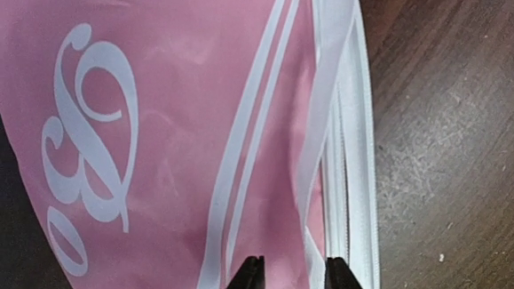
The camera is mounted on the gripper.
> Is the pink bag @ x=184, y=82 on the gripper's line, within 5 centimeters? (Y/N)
N.
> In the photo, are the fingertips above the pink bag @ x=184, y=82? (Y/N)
N.
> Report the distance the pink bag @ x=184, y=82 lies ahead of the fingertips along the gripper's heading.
42 millimeters.
